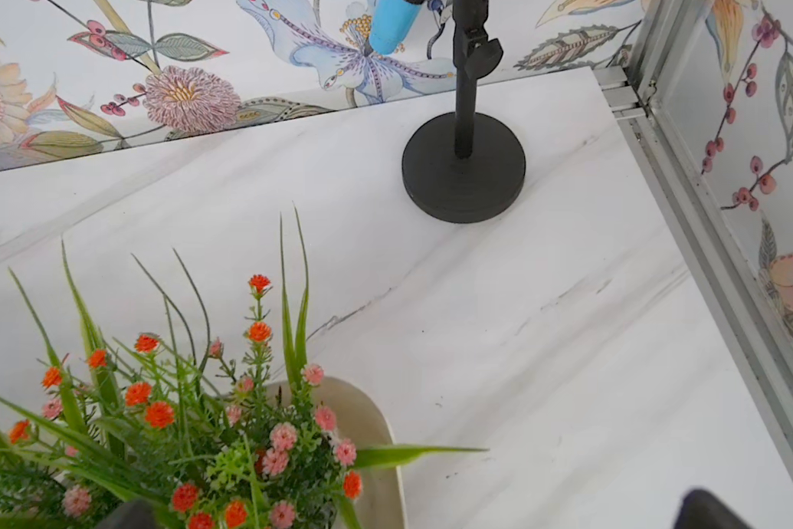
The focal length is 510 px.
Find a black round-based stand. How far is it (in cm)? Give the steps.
Location: (468, 188)
Opposite edges: (402, 168), (525, 168)
Size in the image = 525 - 402 = 123 px
True size ≈ 10.8 cm
Distance = focal length · true size / size in the image = 510 · 10.8 / 123 = 44.8 cm
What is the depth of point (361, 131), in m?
0.505
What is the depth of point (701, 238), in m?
0.453
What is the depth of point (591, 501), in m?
0.334
